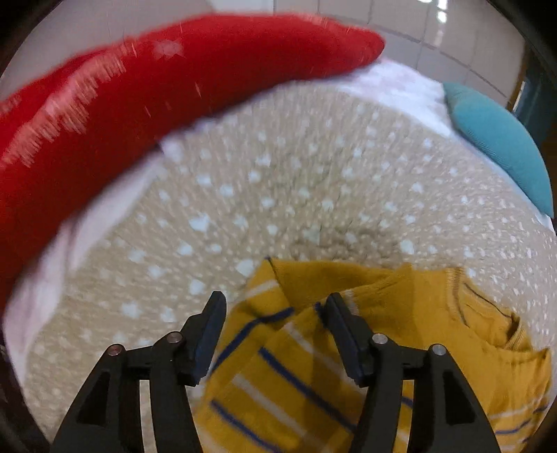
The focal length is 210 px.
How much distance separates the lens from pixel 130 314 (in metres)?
0.137

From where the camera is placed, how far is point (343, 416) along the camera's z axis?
0.279 feet

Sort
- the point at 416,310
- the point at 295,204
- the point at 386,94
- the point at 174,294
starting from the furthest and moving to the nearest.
1. the point at 386,94
2. the point at 295,204
3. the point at 174,294
4. the point at 416,310

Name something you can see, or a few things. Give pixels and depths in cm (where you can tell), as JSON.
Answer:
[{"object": "teal cushion", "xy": [501, 139]}, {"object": "shirt", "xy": [319, 371], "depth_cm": 10.3}]

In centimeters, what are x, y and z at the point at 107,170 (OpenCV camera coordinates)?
(-21.8, -8.8, 20.5)

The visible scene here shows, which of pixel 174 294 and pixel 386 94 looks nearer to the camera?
pixel 174 294

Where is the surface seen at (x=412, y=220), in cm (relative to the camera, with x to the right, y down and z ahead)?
(14.1, -1.9, 18.7)

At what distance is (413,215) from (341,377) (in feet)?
0.570

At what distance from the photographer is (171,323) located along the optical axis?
137 millimetres

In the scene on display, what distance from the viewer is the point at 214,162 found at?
21.3cm

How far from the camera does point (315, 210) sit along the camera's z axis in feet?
0.625

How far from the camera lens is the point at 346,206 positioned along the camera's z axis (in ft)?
0.637

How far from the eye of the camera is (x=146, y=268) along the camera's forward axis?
15.6cm

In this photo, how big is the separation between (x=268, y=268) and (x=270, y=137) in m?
0.168

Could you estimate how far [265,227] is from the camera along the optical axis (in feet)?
0.589

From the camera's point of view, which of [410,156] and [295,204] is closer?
[295,204]

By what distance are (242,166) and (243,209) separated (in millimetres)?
56

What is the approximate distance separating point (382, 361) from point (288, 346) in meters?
0.061
